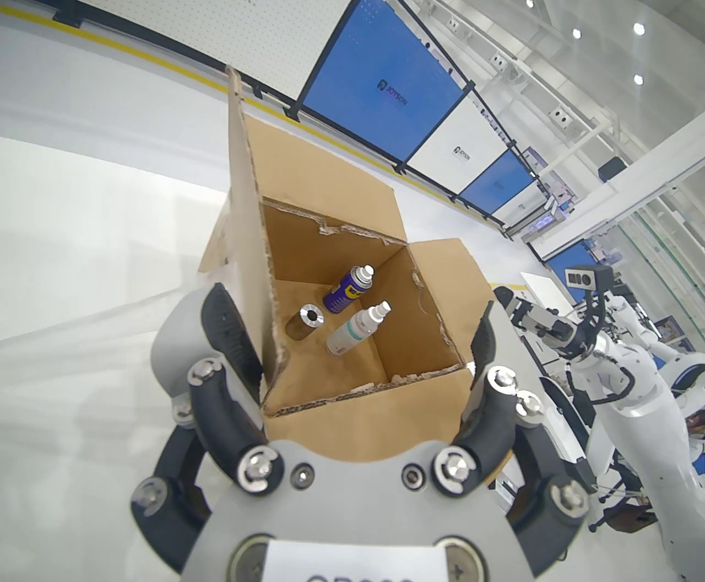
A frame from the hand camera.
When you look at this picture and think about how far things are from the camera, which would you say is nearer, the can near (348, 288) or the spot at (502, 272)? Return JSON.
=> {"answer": "can near (348, 288)"}
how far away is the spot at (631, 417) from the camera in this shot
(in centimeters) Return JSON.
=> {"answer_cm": 38}
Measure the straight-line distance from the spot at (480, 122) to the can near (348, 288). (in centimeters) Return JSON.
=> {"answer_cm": 360}
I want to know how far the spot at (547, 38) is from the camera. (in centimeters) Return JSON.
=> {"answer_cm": 441}
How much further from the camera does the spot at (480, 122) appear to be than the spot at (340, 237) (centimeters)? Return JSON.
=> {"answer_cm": 262}
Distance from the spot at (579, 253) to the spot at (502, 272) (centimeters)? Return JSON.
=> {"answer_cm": 267}
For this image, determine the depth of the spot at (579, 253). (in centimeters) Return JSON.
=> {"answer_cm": 491}
